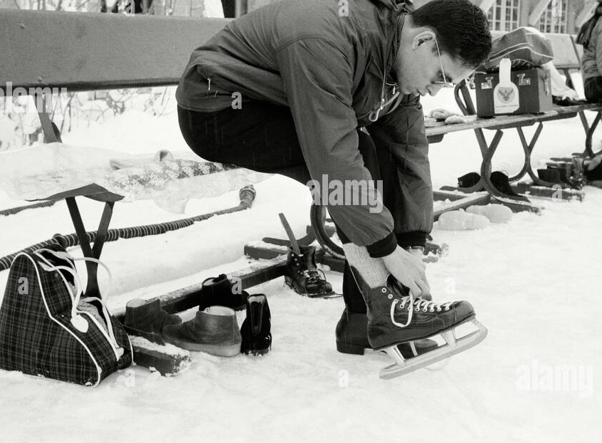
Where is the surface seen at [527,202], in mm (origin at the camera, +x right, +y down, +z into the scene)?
(1327, -111, 4742)

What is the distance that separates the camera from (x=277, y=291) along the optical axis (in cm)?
332

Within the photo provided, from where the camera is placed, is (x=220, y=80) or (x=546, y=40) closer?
(x=220, y=80)

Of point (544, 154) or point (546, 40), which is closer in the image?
point (546, 40)

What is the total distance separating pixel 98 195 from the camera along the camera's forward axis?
7.77 ft

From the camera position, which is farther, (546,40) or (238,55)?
(546,40)

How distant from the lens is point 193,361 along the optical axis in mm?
2559

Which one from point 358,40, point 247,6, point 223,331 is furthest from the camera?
point 247,6

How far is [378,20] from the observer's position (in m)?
2.25

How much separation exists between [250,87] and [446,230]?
215cm

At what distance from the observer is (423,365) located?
230 cm

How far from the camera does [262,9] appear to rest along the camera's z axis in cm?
240

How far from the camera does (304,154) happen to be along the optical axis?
2.16 m

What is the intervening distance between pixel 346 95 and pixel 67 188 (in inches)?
32.0

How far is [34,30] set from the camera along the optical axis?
3013mm

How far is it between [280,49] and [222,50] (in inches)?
14.2

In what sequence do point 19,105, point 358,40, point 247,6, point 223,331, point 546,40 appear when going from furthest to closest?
point 247,6 > point 19,105 > point 546,40 > point 223,331 > point 358,40

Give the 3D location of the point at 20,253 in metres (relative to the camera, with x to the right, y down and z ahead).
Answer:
(-0.78, 0.09, 2.34)

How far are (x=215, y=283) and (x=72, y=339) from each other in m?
0.57

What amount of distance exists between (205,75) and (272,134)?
10.5 inches

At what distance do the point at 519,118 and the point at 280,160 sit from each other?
8.43 ft

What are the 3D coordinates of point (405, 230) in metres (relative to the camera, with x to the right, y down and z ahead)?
(0.33, 0.03, 2.55)

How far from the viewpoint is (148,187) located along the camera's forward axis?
97.2 inches
